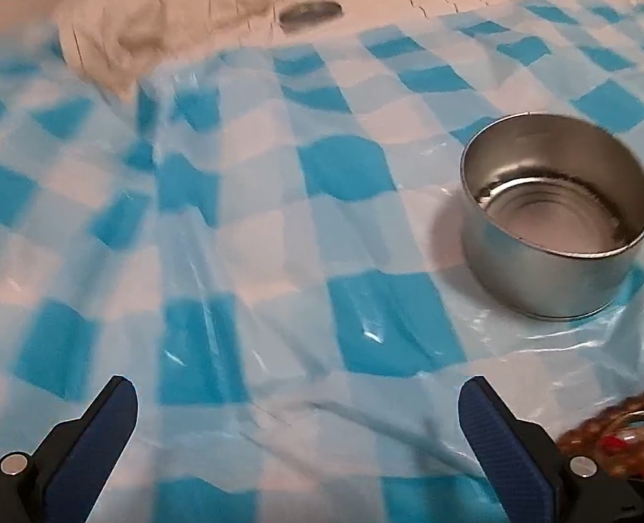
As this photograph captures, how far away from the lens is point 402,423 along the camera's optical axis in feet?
0.486

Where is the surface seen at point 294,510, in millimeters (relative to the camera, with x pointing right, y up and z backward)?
(-9, -94, -129)

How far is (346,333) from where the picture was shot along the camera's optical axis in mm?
181

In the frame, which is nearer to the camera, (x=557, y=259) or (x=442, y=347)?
(x=557, y=259)

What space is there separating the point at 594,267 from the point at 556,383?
0.174ft

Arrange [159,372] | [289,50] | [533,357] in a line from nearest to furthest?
[533,357] → [159,372] → [289,50]

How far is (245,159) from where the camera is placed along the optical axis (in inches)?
10.51

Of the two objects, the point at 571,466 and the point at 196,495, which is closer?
the point at 571,466

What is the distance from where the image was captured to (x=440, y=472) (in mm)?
132

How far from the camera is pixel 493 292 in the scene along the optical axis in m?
0.181

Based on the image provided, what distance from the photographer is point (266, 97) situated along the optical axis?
0.303 metres

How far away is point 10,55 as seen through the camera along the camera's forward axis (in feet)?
1.019

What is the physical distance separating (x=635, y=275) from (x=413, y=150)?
16.3 cm

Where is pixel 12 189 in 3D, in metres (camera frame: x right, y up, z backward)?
(-0.238, 0.057, -0.238)

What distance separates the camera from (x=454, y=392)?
15.5 cm

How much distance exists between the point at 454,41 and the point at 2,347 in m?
0.490

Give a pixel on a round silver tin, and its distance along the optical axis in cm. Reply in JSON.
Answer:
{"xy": [557, 216], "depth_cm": 19.6}

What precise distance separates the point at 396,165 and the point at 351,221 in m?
0.059

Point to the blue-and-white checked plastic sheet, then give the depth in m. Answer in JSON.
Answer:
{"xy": [232, 235], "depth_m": 0.227}
